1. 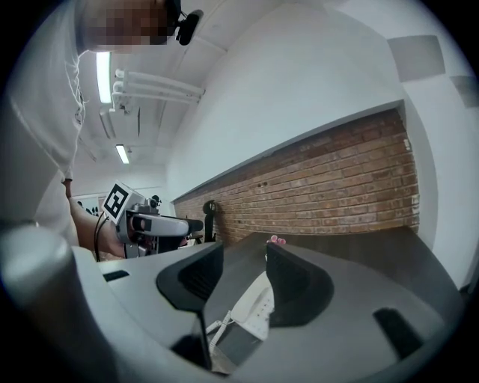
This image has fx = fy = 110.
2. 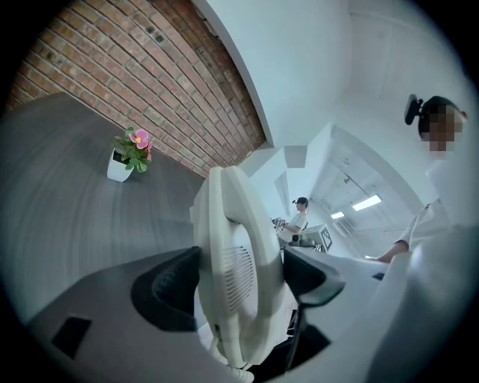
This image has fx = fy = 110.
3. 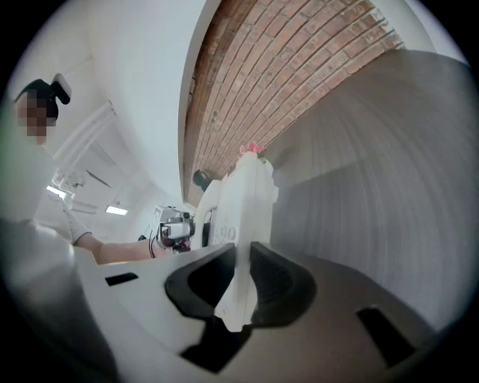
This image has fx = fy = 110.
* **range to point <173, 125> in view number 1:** 94.2 inches
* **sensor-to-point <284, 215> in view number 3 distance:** 10.0 inches
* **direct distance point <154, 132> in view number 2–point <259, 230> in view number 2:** 29.3 inches
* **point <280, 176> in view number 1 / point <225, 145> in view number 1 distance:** 25.4 inches
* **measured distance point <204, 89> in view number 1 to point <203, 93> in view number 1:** 2.7 inches
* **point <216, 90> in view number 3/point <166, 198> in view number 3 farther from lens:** point <166, 198> in view number 3
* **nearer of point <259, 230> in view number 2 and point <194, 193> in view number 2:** point <259, 230> in view number 2
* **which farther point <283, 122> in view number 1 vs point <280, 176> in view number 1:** point <280, 176> in view number 1
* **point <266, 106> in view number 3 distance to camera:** 22.2 inches
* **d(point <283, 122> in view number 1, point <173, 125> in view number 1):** 114.6 inches
